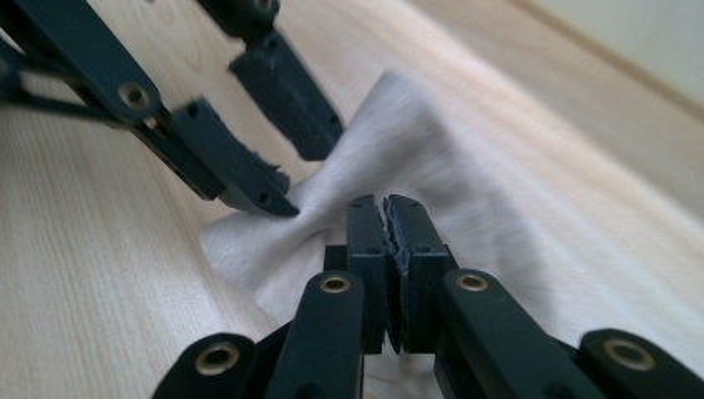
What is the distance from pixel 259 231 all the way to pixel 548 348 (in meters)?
0.078

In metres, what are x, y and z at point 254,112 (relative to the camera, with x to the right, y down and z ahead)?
(-0.045, -0.041, 0.169)

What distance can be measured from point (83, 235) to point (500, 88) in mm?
189

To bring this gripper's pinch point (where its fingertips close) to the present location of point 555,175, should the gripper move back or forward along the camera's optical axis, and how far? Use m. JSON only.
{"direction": "forward", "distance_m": 0.027}

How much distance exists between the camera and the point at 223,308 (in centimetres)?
12.7

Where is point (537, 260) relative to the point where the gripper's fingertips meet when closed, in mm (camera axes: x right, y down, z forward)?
(55, 12, 12)

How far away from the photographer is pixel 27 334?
130 mm

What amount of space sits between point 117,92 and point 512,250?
12.1cm

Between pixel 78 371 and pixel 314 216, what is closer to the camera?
pixel 314 216

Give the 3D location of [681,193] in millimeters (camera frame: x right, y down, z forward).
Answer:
(121, -3, 131)

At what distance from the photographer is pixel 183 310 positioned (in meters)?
0.128

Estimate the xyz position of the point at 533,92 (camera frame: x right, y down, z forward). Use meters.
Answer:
(0.081, -0.048, 0.159)

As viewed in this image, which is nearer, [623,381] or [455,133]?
[623,381]

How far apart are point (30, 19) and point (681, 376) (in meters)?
0.118

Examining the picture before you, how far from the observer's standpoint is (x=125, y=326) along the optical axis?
12.8 centimetres

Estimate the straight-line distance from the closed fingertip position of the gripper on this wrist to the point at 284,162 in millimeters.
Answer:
61

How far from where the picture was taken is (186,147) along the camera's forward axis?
86 mm

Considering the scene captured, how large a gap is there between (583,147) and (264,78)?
126 millimetres

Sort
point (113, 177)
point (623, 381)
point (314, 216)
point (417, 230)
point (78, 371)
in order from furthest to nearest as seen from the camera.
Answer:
point (113, 177) > point (78, 371) > point (314, 216) > point (417, 230) > point (623, 381)

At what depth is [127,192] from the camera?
155 millimetres

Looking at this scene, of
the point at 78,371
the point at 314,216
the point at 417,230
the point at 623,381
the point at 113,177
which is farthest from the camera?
the point at 113,177

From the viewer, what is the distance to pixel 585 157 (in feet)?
0.465

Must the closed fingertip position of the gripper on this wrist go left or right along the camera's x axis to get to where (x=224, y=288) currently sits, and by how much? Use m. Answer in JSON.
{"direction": "left", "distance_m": 0.055}

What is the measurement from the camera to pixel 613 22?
0.494 ft

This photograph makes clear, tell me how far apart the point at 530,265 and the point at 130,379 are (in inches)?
5.50

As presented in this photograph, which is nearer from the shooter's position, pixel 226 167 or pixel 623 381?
pixel 623 381

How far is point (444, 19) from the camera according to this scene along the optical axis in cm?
18.6
